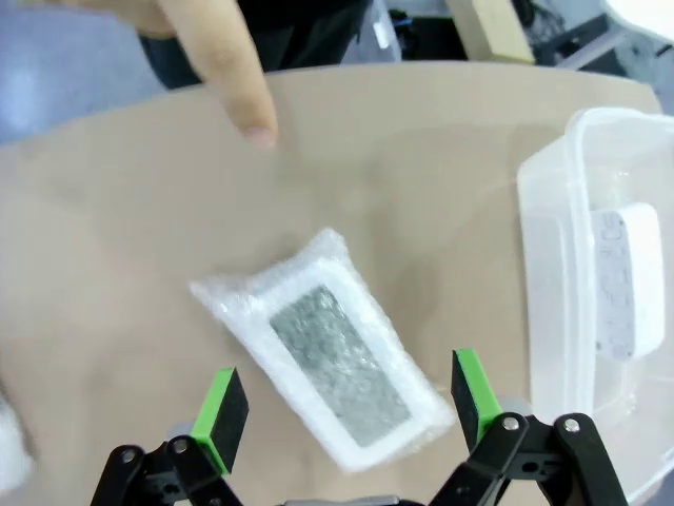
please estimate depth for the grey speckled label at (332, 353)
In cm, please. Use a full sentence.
The estimated depth of the grey speckled label at (332, 353) from the camera is 22.1 cm.
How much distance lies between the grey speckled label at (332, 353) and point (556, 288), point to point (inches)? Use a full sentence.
A straight line from the grey speckled label at (332, 353) to point (556, 288) would be 6.6 in long.
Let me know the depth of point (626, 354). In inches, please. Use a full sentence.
Point (626, 354) lies at roughly 10.0 in from the camera.
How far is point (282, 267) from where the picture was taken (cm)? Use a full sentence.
Seen from the camera, point (282, 267) lies at a depth of 23.6 cm.
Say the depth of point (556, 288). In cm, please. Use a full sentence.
Relative to the camera, point (556, 288) sits at a depth of 24.9 cm.
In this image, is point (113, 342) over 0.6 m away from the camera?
no
